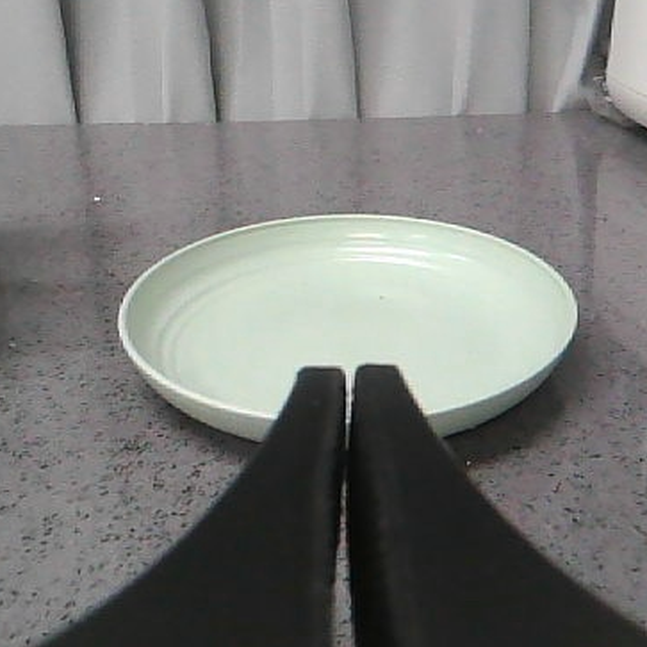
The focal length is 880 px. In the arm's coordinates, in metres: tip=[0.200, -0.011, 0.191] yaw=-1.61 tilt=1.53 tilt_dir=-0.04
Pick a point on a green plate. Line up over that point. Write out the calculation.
Green plate: pixel (318, 300)
Spot straight below the gripper: below the image
Offset right in the image: about -0.018 m
Offset up in the image: about 0.279 m
Image right, in the arm's axes = (cos(yaw), sin(yaw)) = (cos(-1.61), sin(-1.61)) = (-0.039, -0.999)
Image up, in the arm's axes = (-sin(yaw), cos(yaw)) = (0.999, -0.039)
Move = offset right * image right + offset up * image up = -0.018 * (-0.039, -0.999) + 0.279 * (0.999, -0.039) = (0.279, 0.007) m
Goal = tip + move = (0.200, -0.011) + (0.279, 0.007) = (0.479, -0.004) m
Distance to move = sqrt(0.279^2 + 0.007^2) = 0.279 m
Lined up already (within 0.02 m)? 0.279 >= 0.02, so no
